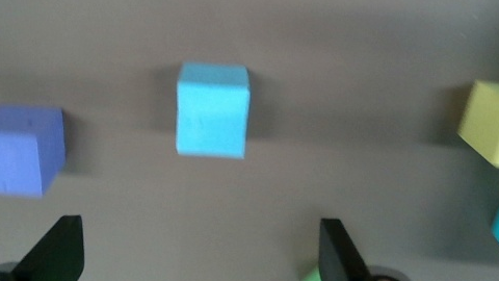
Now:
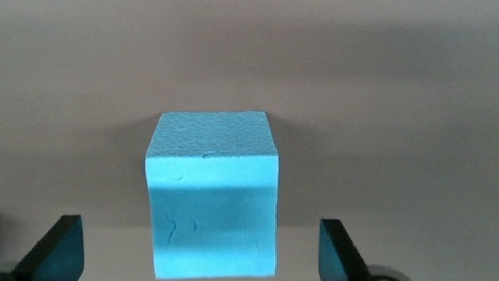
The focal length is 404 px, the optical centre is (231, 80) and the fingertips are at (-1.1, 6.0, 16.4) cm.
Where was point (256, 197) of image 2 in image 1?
[235, 111]
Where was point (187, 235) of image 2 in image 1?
[196, 128]
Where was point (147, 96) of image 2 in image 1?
[176, 50]
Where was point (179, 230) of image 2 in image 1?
[191, 124]
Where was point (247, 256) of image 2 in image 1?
[228, 144]
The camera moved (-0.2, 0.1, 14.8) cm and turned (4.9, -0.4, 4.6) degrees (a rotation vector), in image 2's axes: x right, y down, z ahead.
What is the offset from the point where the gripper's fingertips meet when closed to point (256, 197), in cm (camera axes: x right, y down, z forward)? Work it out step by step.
In image 1: (235, 111)
Lens distortion: small
Corrected for the turn = (235, 111) rotated by (-4.9, 0.4, -4.6) degrees = (242, 145)
Disparity in y = 145 − 197 = -52 px
Pixels from centre = 145 − 80 = 65 px
Depth = (focal length × move down − pixels from centre × move ahead) ÷ disparity = (404 × 0.1 − 65 × 14.8) ÷ (-52) = (40.4 − 962) ÷ (-52) = -921.6 ÷ (-52) = 17.7 cm
Right of the camera = (x − centre x) × depth ÷ focal length = (256 − 231) × 17.7 ÷ 404 = 1.1 cm
Down from the camera = (y − centre y) × depth ÷ focal length = (197 − 80) × 17.7 ÷ 404 = 5.1 cm
From the fingertips = (right, down, depth) − fingertips = (1.1, 5.1, 17.7) − (-1.1, 6.0, 16.4) = (2.2, -0.9, 1.3) cm
Is that point where the fingertips would close? maybe
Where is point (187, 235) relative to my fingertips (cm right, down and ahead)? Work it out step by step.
In image 1: (196, 128)
Lens distortion: small
Corrected for the turn = (196, 128) rotated by (-4.9, 0.4, -4.6) degrees = (204, 166)
Disparity in y = 166 − 235 = -69 px
Pixels from centre = 166 − 80 = 86 px
Depth = (focal length × move down − pixels from centre × move ahead) ÷ disparity = (404 × 0.1 − 86 × 14.8) ÷ (-69) = (40.4 − 1272.8) ÷ (-69) = -1232.4 ÷ (-69) = 17.9 cm
Right of the camera = (x − centre x) × depth ÷ focal length = (187 − 231) × 17.9 ÷ 404 = -1.9 cm
Down from the camera = (y − centre y) × depth ÷ focal length = (235 − 80) × 17.9 ÷ 404 = 6.9 cm
From the fingertips = (right, down, depth) − fingertips = (-1.9, 6.9, 17.9) − (-1.1, 6.0, 16.4) = (-0.8, 0.9, 1.5) cm
Is that point where the fingertips would close? maybe
